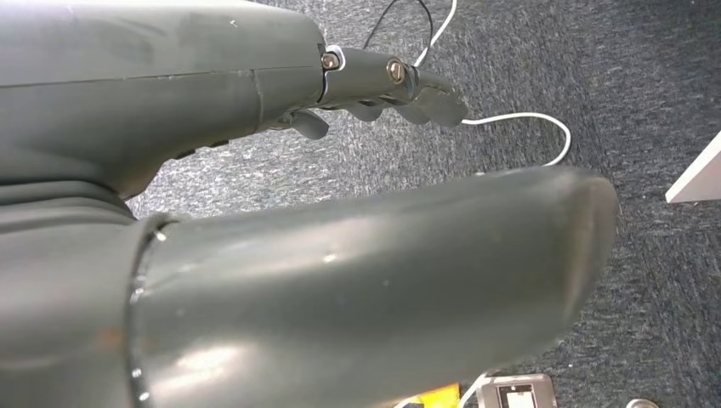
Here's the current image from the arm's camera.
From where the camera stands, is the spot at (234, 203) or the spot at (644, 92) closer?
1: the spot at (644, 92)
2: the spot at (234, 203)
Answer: 1
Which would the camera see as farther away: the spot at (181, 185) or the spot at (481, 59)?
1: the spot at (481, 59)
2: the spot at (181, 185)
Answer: 2
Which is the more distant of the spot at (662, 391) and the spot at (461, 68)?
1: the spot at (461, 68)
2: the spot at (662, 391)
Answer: 1
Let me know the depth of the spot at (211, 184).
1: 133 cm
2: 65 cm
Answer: 2
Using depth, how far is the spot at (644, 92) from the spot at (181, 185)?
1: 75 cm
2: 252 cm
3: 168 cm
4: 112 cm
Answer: 1
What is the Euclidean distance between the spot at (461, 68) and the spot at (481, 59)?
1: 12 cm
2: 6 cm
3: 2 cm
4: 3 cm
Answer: 4
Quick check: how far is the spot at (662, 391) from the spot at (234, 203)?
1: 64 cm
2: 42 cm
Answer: 1
